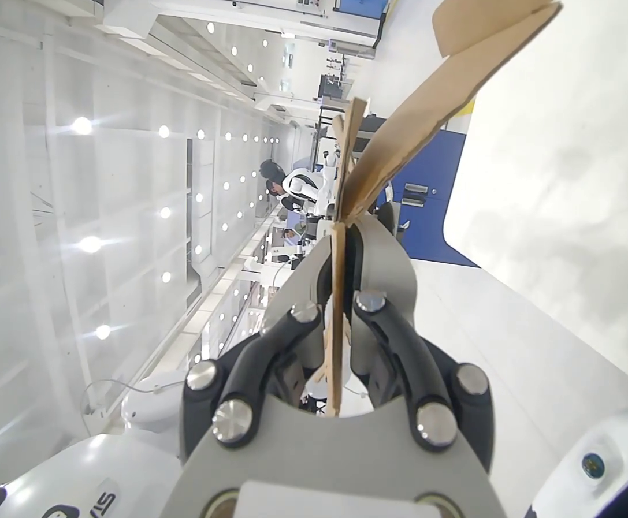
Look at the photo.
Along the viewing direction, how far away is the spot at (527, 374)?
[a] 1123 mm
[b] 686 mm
[a] 1123 mm

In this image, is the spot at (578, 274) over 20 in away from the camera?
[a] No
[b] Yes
[a] No

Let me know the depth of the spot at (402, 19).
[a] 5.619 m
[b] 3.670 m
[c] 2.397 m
[b] 3.670 m

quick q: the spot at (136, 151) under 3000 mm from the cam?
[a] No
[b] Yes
[a] No

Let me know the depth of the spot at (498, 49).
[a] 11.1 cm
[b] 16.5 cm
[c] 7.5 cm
[c] 7.5 cm

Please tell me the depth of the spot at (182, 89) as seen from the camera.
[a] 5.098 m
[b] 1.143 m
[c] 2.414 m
[a] 5.098 m

